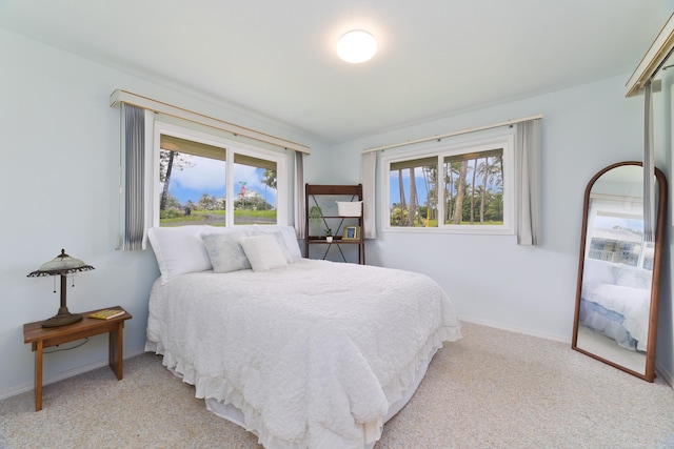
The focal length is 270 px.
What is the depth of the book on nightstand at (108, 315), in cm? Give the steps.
Edge pixels: (88, 314), (123, 314)
True size ≈ 26.6 cm
Size in pixels = 123 − 88 = 35 px
Distance = focal length × true size / size in pixels = 270 × 26.6 / 35 = 205.2 cm
